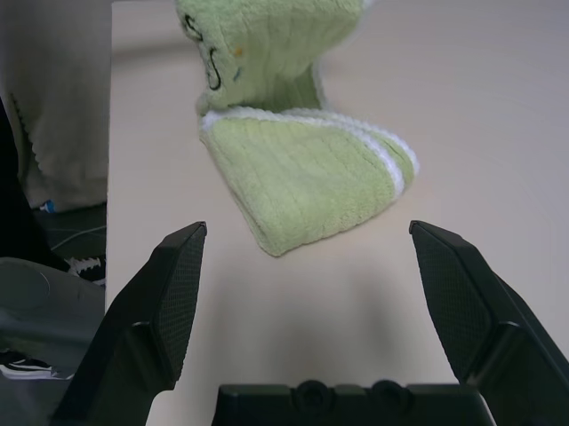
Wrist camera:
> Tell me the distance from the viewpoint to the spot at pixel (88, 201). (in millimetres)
1296 millimetres.
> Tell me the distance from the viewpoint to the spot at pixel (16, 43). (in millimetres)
1118 millimetres.
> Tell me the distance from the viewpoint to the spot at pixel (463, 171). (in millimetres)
265 millimetres.
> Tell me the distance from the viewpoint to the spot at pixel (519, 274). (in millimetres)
203 millimetres.
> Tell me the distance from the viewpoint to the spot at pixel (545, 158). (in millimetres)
274 millimetres.
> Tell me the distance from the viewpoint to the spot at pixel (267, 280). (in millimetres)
204 millimetres.
